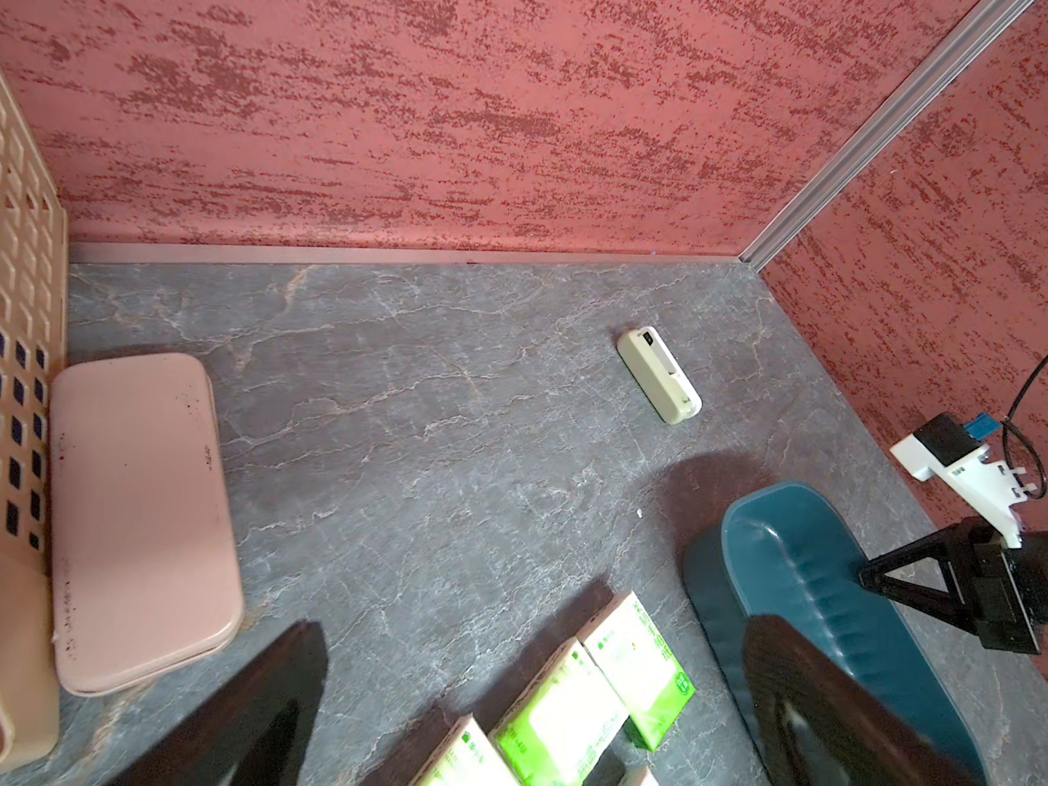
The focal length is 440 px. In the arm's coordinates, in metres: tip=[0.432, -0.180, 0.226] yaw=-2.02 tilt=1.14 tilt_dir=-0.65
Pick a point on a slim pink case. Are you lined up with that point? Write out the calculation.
Slim pink case: pixel (145, 566)
Where the gripper would land if lowered straight down: (386, 700)
Offset right in the image: about -0.129 m
Offset up in the image: about 0.047 m
Image right, in the arm's axes = (cos(yaw), sin(yaw)) = (cos(-2.02), sin(-2.02)) = (-0.434, -0.901)
Image up, in the arm's axes = (-sin(yaw), cos(yaw)) = (0.901, -0.434)
Move = offset right * image right + offset up * image up = -0.129 * (-0.434, -0.901) + 0.047 * (0.901, -0.434) = (0.098, 0.096) m
Goal = tip + move = (0.432, -0.180) + (0.098, 0.096) = (0.530, -0.084) m
Distance to move = sqrt(0.098^2 + 0.096^2) = 0.137 m
Lined up (within 0.02 m)? 0.137 >= 0.02, so no
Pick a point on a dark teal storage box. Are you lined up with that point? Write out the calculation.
Dark teal storage box: pixel (779, 561)
Where the gripper would land if lowered straight down: (386, 700)
Offset right in the image: about 0.351 m
Offset up in the image: about 0.115 m
Image right, in the arm's axes = (cos(yaw), sin(yaw)) = (cos(-2.02), sin(-2.02)) = (-0.434, -0.901)
Image up, in the arm's axes = (-sin(yaw), cos(yaw)) = (0.901, -0.434)
Move = offset right * image right + offset up * image up = 0.351 * (-0.434, -0.901) + 0.115 * (0.901, -0.434) = (-0.049, -0.366) m
Goal = tip + move = (0.432, -0.180) + (-0.049, -0.366) = (0.383, -0.546) m
Distance to move = sqrt((-0.049)^2 + (-0.366)^2) = 0.369 m
Lined up (within 0.02 m)? 0.369 >= 0.02, so no
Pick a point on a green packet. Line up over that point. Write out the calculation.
Green packet: pixel (621, 640)
Where the gripper would land if lowered straight down: (386, 700)
Offset right in the image: about 0.144 m
Offset up in the image: about 0.034 m
Image right, in the arm's axes = (cos(yaw), sin(yaw)) = (cos(-2.02), sin(-2.02)) = (-0.434, -0.901)
Image up, in the arm's axes = (-sin(yaw), cos(yaw)) = (0.901, -0.434)
Move = offset right * image right + offset up * image up = 0.144 * (-0.434, -0.901) + 0.034 * (0.901, -0.434) = (-0.032, -0.144) m
Goal = tip + move = (0.432, -0.180) + (-0.032, -0.144) = (0.400, -0.324) m
Distance to move = sqrt((-0.032)^2 + (-0.144)^2) = 0.148 m
Lined up before moving (within 0.02 m)? 0.148 >= 0.02, so no
